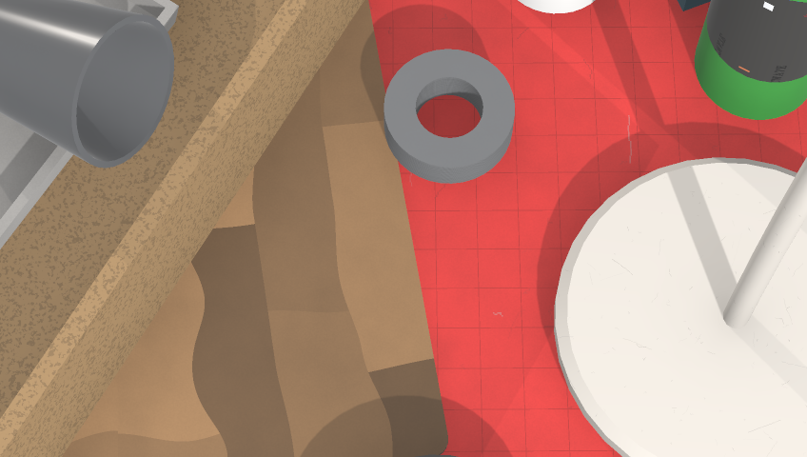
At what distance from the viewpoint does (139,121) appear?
829mm

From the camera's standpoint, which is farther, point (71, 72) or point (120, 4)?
point (120, 4)

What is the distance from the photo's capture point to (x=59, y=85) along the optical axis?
774 mm

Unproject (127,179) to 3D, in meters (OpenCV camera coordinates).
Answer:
(-0.131, -0.023, 0.886)

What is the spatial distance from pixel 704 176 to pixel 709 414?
0.12 metres

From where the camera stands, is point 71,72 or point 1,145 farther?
point 1,145

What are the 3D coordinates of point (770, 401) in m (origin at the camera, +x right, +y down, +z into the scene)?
(0.163, 0.077, 0.829)

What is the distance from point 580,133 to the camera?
0.90m

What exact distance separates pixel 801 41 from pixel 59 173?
1.148 ft

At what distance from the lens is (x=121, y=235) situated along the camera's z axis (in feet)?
2.87

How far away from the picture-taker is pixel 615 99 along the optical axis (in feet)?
2.97

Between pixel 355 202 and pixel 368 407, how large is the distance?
101mm

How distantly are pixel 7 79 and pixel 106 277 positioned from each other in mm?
94

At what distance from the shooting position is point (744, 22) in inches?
32.67

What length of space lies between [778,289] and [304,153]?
0.23m

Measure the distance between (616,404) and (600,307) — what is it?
0.151 ft

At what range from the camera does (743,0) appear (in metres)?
0.82

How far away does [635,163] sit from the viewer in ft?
2.93

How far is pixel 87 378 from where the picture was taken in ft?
2.67

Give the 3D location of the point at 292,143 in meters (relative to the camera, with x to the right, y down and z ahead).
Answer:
(-0.053, -0.041, 0.895)
